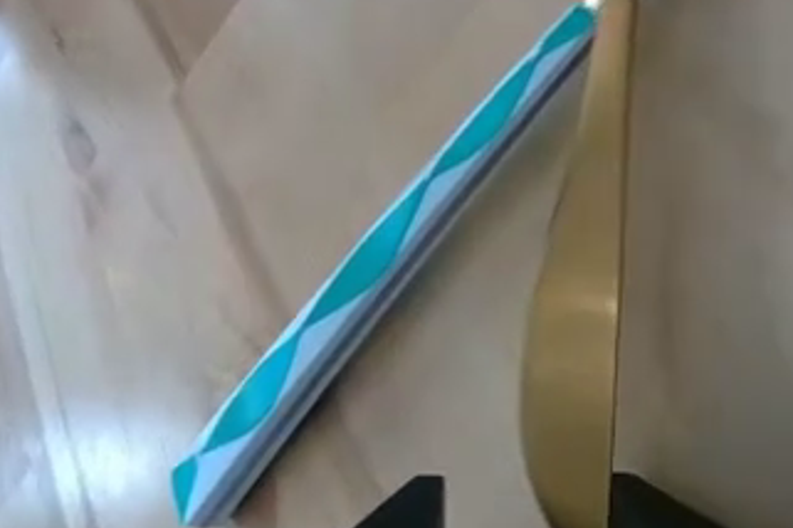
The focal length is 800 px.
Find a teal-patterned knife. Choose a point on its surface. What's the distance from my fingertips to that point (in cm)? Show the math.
Where the fingertips would meet: at (534, 517), depth ~ 11.0 cm
Teal-patterned knife: at (260, 415), depth ~ 13.4 cm
Forward = object depth - fingertip depth = 13.4 - 11.0 = 2.4 cm
Right of the fingertips ~ -4.4 cm
Down from the fingertips ~ -1.3 cm
Distance = sqrt(forward**2 + right**2 + down**2) = sqrt(2.4**2 + (-4.4)**2 + (-1.3)**2) = 5.2 cm
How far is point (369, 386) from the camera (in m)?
0.132
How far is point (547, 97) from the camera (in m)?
0.110
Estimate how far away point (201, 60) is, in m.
0.175
